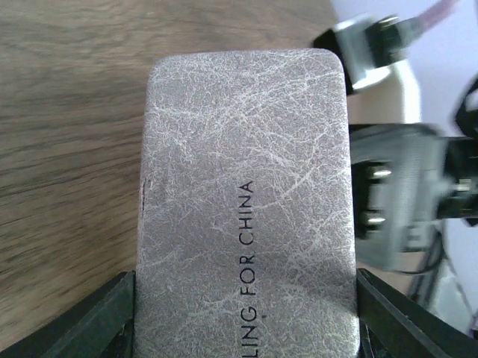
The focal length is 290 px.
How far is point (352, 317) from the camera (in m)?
0.069
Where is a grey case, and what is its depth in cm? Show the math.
Position in the image: (246, 268)
Endpoints: (139, 204), (351, 203)
Span in the image = sqrt((351 - 139)^2 + (204 - 203)^2) = 212 px
True span: about 6.2 cm
Depth = focal length * true span / span in the image = 290 * 6.2 / 212 = 8.5 cm
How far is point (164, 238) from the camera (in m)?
0.085
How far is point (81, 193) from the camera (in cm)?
17.3
